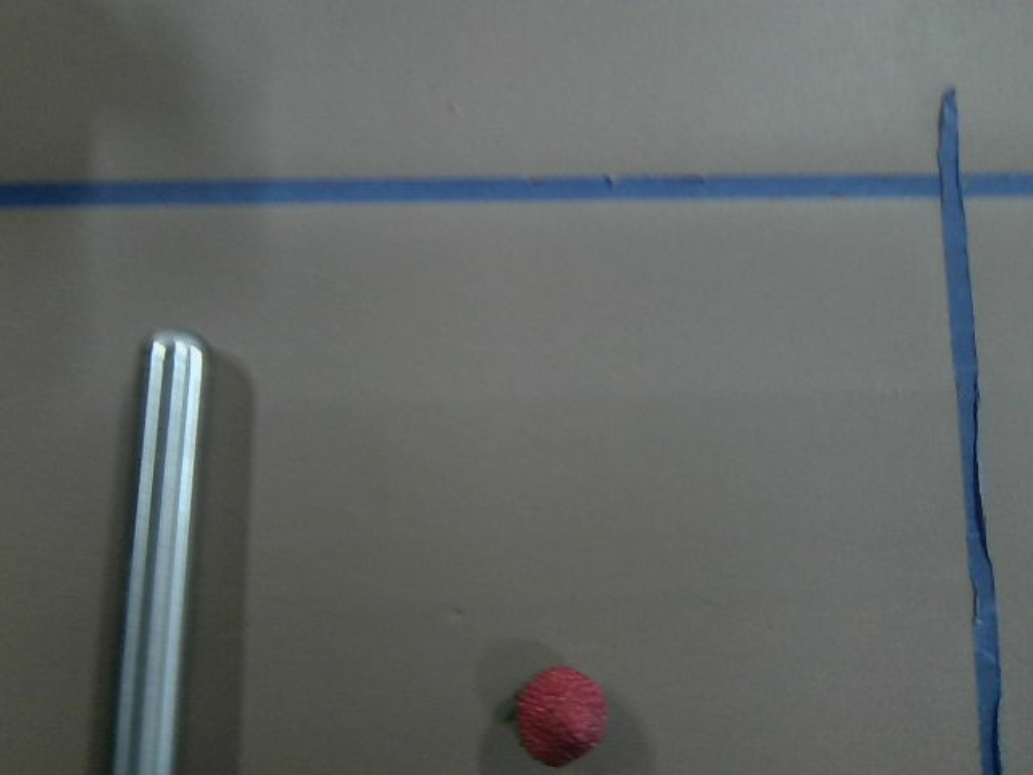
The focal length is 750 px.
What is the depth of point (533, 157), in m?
0.29
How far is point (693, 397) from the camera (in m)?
0.28
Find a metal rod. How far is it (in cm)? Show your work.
Location: (178, 356)
Edge pixels: (133, 551), (189, 556)
Size in the image = √((189 − 133)² + (556 − 551)²) = 56 px
Physical size ≈ 1.8 cm
Distance = focal length × physical size ÷ size in the image = 750 × 1.8 ÷ 56 = 24.1 cm
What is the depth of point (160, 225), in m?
0.28
